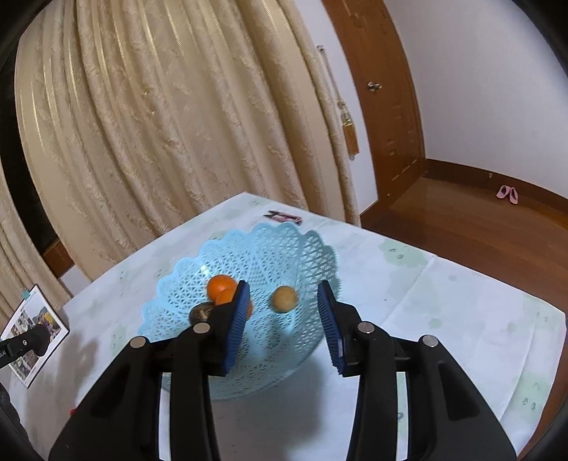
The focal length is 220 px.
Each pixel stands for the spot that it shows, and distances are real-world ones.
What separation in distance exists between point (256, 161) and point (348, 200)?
1.586 ft

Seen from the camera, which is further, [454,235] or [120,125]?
[454,235]

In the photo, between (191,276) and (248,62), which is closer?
(191,276)

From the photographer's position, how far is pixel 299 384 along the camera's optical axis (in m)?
0.144

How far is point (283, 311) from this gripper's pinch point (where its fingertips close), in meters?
0.086

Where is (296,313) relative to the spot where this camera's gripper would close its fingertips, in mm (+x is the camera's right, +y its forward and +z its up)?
(13, 77, -44)

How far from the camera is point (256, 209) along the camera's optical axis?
45.9 cm

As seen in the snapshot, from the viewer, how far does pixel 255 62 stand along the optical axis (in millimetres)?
621

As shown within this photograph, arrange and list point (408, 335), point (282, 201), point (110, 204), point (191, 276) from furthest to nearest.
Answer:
point (282, 201)
point (110, 204)
point (191, 276)
point (408, 335)

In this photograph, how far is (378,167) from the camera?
137.1cm

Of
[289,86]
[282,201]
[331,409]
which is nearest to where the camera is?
[331,409]

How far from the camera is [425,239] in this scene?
120.8 centimetres

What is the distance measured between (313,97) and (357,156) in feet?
1.891

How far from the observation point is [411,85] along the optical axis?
1.419 metres

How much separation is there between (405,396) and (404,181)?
1923 mm

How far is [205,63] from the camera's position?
543 millimetres

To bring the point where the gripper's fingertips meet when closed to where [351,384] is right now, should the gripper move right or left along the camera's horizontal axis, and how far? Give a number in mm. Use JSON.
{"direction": "right", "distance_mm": 52}

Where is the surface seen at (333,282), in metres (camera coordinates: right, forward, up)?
(0.041, 0.168, -0.040)

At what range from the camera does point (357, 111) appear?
1.121 metres

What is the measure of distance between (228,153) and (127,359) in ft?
2.586

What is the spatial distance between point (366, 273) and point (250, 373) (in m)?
0.155

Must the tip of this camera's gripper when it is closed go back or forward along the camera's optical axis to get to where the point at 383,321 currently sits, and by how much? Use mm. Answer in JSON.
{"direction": "forward", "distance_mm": 38}

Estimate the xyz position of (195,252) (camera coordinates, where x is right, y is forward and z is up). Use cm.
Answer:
(-16.3, 38.7, -3.7)

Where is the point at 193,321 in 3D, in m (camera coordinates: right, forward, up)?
(-0.092, 0.201, -0.093)

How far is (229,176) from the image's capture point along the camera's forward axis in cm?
80.0

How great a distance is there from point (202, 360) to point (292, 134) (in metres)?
0.879

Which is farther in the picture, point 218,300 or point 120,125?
point 120,125
